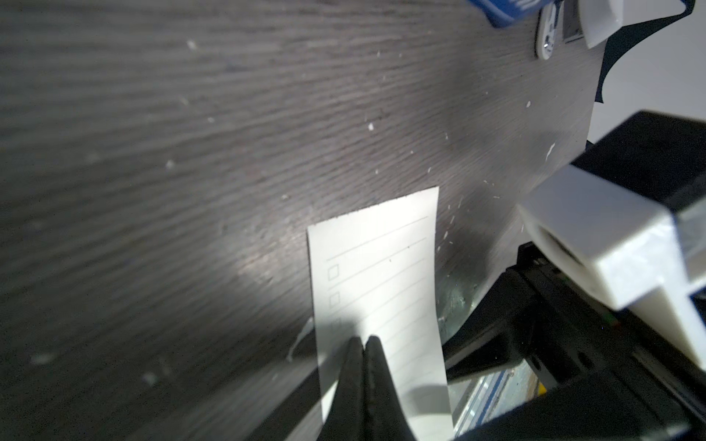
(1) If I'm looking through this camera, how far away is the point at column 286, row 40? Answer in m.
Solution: 0.056 meters.
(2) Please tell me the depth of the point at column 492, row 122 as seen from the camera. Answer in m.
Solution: 0.142 meters.
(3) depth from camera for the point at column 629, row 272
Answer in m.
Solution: 0.064 meters.
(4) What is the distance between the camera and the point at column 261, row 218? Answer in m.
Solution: 0.060 meters.
